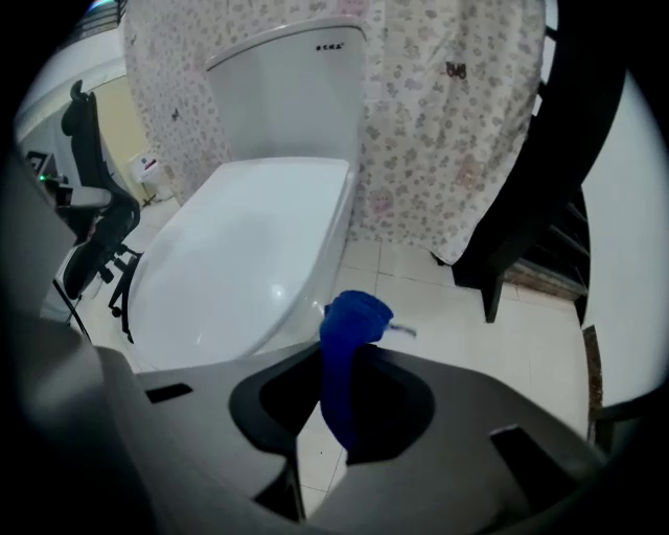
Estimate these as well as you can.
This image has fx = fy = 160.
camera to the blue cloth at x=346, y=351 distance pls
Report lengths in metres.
It's 0.086 metres away.

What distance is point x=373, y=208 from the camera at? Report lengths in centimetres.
Looks like 61.2 centimetres.

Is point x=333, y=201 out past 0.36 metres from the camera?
No

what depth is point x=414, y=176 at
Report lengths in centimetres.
48.1 centimetres, roughly.

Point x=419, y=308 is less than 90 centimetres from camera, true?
Yes

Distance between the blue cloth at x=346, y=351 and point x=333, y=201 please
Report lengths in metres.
About 0.206 metres.

